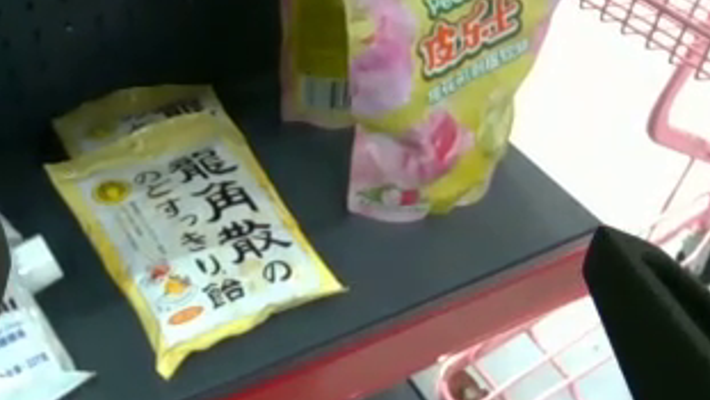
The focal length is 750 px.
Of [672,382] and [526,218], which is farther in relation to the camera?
[526,218]

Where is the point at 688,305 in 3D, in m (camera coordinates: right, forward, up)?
(0.047, 0.115, -0.016)

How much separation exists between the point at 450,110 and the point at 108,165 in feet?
0.774

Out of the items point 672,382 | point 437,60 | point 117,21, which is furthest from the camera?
point 117,21

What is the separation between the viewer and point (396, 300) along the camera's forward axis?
0.497 metres

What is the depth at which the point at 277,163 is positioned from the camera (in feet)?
1.897

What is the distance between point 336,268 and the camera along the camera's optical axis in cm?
50.9

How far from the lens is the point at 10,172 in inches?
20.96

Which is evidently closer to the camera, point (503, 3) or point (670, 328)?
point (670, 328)

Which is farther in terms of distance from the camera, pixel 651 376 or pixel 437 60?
pixel 437 60

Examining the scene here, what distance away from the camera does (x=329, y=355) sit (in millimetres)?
465

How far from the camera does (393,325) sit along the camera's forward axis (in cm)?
48.8

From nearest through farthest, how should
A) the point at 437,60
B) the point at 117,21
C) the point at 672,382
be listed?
the point at 672,382 < the point at 437,60 < the point at 117,21

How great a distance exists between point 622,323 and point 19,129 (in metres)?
0.544

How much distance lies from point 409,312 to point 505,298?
0.257 feet

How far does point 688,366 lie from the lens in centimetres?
10.4

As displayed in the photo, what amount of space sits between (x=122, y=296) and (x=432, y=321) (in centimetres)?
20.4

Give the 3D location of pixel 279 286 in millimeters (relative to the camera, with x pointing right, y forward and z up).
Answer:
(-48, 466, -55)

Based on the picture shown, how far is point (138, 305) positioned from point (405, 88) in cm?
21.2

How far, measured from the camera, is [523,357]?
1079 mm

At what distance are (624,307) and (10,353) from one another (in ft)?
1.196

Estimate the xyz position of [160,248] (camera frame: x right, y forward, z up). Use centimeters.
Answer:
(-12.3, 46.1, -3.1)

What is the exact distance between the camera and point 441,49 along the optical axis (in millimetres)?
489
